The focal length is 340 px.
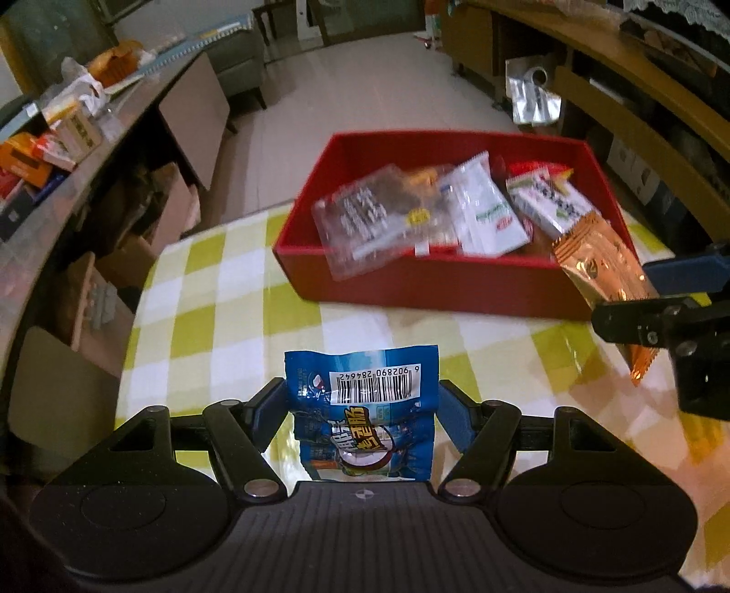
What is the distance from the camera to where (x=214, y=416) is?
8.9 centimetres

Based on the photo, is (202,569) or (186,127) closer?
(202,569)

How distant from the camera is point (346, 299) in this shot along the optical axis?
29.0 cm

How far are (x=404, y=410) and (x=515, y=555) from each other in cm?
10.1

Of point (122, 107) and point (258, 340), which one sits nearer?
point (258, 340)

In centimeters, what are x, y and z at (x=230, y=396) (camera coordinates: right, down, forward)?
(-11.5, 7.6, 27.0)

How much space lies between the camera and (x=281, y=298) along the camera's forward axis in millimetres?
315

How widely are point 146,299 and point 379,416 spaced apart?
35.5 centimetres

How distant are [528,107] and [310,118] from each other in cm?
75.3

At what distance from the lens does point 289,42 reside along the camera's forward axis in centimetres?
204.6

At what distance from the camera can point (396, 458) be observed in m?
0.141

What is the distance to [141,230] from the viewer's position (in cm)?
57.9

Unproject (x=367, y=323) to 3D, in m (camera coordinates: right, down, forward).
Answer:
(0.003, 0.013, 0.285)

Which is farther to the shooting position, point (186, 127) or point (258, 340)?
point (186, 127)

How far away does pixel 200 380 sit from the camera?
283mm

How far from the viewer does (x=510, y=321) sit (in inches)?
10.24

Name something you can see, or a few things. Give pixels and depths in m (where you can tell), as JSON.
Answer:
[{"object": "red box", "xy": [438, 285], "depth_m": 0.247}, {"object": "blue snack packet", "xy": [365, 411], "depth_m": 0.139}, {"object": "clear bag", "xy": [370, 219]}, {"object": "white pouch", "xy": [486, 210], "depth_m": 0.282}, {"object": "yellow-and-white checked tablecloth", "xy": [210, 319], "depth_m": 0.319}]

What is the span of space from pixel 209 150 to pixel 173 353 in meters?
0.727
